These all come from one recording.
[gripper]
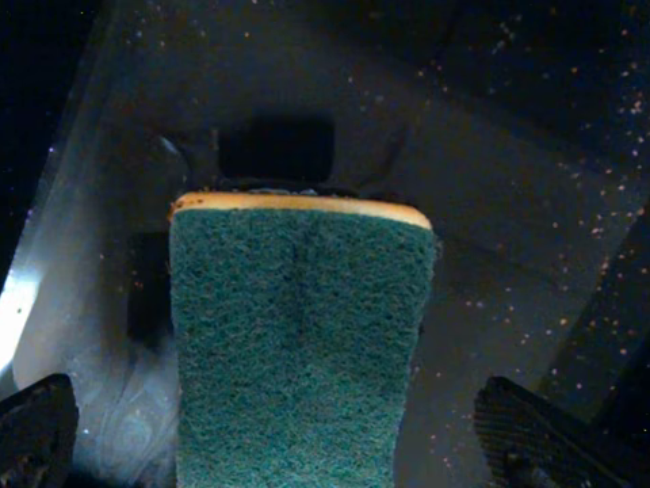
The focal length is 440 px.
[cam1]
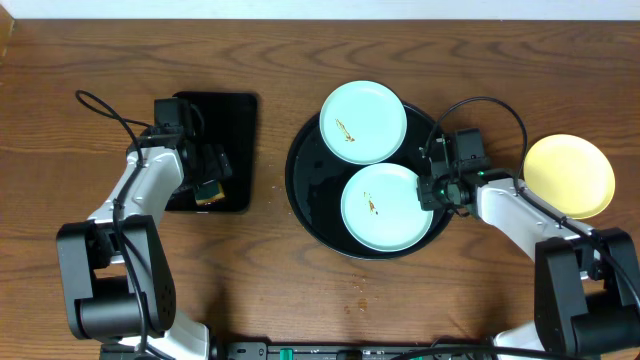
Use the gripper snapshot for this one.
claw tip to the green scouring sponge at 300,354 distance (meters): 0.012
